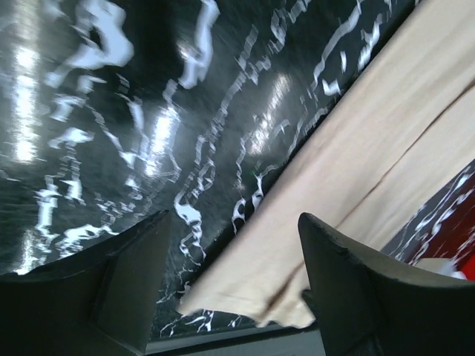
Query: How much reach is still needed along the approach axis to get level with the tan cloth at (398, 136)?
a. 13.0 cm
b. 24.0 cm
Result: a
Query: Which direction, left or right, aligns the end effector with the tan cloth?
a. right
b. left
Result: a
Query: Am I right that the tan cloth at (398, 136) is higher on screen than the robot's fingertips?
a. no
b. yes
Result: b
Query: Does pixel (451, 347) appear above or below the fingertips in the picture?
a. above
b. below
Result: b
